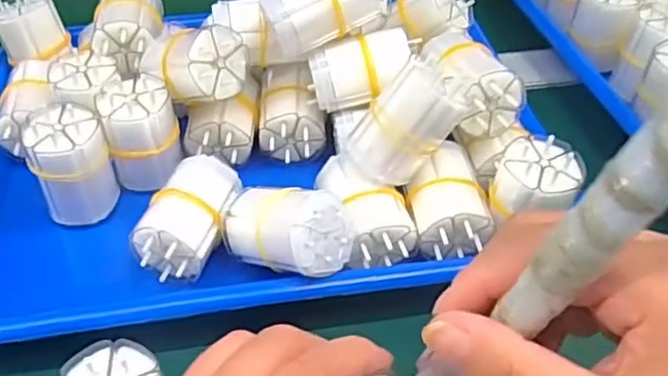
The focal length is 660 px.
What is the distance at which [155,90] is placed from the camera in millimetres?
348

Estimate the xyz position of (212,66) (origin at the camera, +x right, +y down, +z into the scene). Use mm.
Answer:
(-64, -64, 345)

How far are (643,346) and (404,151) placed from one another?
0.514 ft

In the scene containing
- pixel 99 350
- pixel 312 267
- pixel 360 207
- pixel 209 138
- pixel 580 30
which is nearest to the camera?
pixel 99 350

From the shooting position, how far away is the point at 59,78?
357 mm

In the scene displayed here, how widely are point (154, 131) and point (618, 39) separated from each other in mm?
301

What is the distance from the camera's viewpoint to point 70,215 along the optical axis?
0.353m

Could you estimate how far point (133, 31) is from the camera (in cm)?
37.6

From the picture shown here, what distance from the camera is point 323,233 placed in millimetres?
302

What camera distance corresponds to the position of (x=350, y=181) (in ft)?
1.140

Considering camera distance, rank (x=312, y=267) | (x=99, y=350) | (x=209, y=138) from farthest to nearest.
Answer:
(x=209, y=138), (x=312, y=267), (x=99, y=350)

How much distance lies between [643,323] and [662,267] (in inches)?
0.66

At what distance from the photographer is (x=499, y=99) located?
34.4 cm

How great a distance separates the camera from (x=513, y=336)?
20.6 cm

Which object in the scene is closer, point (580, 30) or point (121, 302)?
point (121, 302)

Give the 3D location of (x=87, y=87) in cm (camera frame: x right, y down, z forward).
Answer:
(-13.4, -5.4, 35.3)

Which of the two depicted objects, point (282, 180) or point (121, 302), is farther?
point (282, 180)

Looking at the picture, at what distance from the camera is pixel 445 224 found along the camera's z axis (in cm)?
32.8

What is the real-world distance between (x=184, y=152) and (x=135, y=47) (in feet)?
0.224

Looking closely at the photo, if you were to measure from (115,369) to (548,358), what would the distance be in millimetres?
153

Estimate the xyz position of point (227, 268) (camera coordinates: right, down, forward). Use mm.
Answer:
(-54, 41, 338)

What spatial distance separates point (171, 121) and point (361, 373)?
0.601 feet

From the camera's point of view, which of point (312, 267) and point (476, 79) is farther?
point (476, 79)
